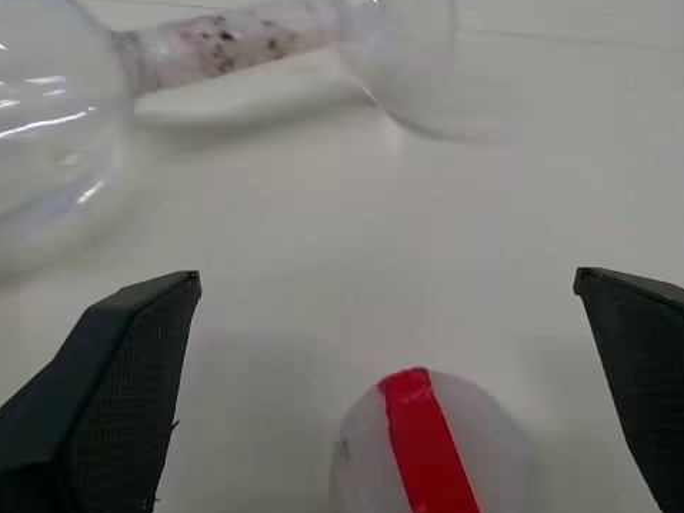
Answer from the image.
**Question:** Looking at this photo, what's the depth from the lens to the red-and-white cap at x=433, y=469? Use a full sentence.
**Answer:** From where the picture was taken, the red-and-white cap at x=433, y=469 is about 0.095 m away.

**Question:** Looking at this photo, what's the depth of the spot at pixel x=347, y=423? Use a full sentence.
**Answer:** From where the picture was taken, the spot at pixel x=347, y=423 is about 0.102 m away.

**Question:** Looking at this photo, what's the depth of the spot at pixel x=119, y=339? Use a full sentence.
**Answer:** From where the picture was taken, the spot at pixel x=119, y=339 is about 0.070 m away.

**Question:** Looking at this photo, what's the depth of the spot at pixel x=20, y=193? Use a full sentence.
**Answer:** From where the picture was taken, the spot at pixel x=20, y=193 is about 0.132 m away.

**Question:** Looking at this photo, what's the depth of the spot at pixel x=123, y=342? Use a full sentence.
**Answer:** From where the picture was taken, the spot at pixel x=123, y=342 is about 0.070 m away.

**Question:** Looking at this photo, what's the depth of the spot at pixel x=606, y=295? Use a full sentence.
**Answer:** From where the picture was taken, the spot at pixel x=606, y=295 is about 0.095 m away.

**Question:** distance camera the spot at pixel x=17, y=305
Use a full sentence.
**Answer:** The camera's distance to the spot at pixel x=17, y=305 comes out to 0.137 m.

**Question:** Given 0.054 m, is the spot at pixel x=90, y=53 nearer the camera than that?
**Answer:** nope

